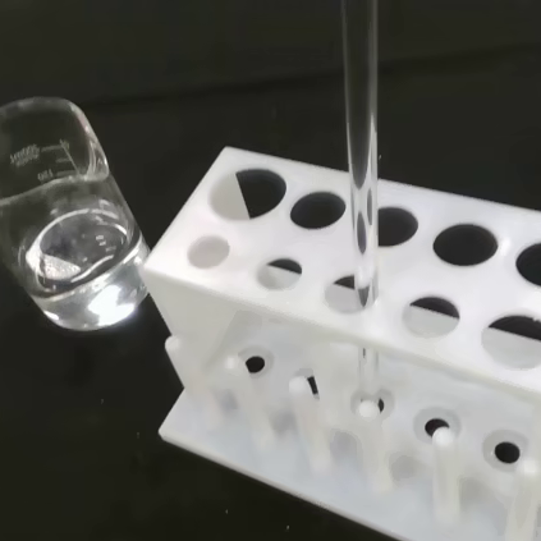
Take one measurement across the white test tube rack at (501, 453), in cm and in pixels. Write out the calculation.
Physical span ~ 13.2 cm
Edges: (380, 531), (450, 194)
Span in the image = sqrt((450 - 380)**2 + (531 - 194)**2) = 344 px
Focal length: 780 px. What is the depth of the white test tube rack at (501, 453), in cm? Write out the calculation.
Depth = focal length * physical span / span in the image = 780 * 13.2 / 344 = 29.9 cm
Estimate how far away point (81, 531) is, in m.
0.336
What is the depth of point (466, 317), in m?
0.252
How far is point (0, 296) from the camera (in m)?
0.428
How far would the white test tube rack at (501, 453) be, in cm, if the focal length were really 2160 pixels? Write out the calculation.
Depth = focal length * physical span / span in the image = 2160 * 13.2 / 344 = 82.9 cm
